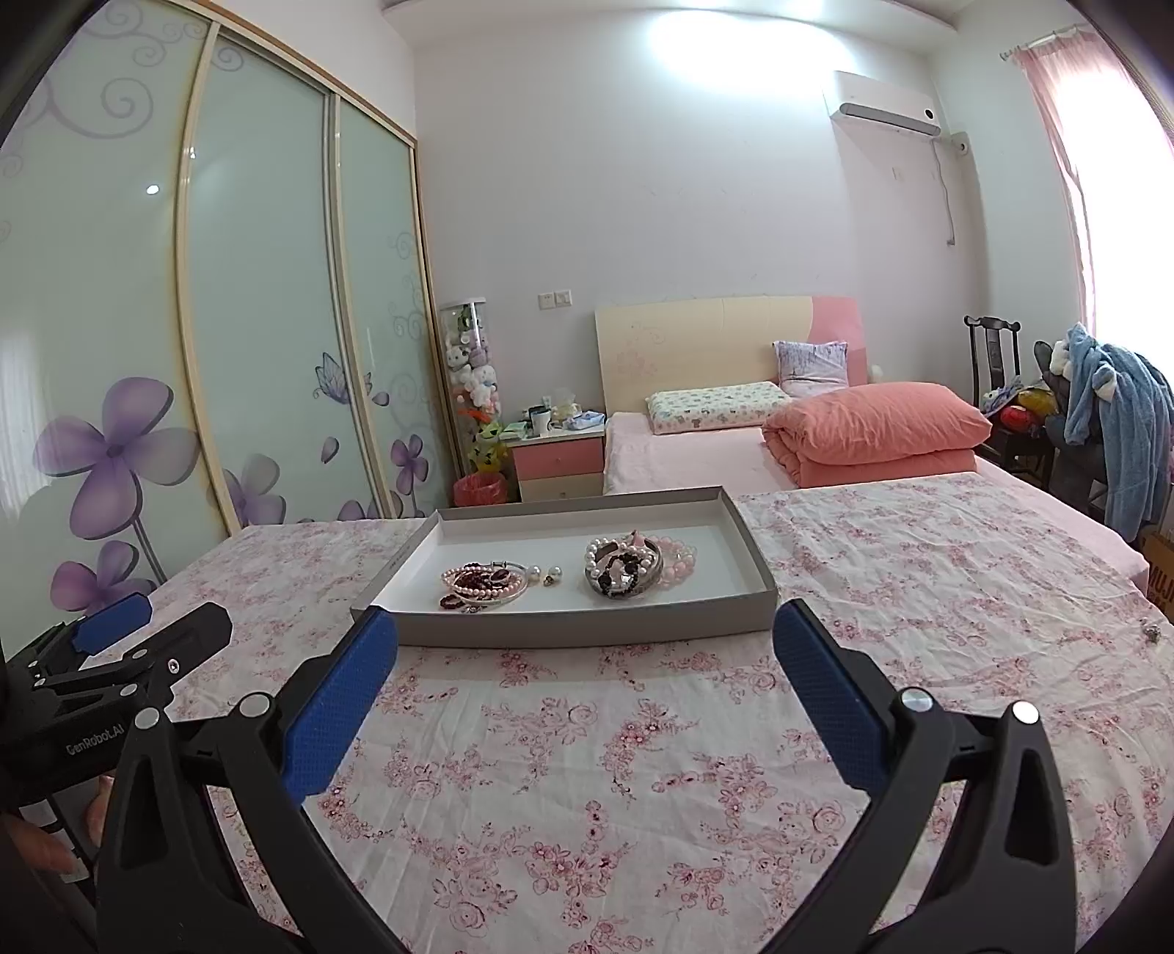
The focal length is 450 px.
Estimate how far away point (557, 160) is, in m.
2.023
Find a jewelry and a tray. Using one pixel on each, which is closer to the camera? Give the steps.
Jewelry: pixel (621, 568), depth: about 38.5 cm
Tray: pixel (674, 610), depth: about 28.7 cm
Comparison: 28.7 < 38.5
Answer: tray
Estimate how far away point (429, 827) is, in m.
0.170
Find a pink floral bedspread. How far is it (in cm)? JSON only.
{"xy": [658, 796], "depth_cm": 18.3}
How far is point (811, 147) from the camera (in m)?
1.855
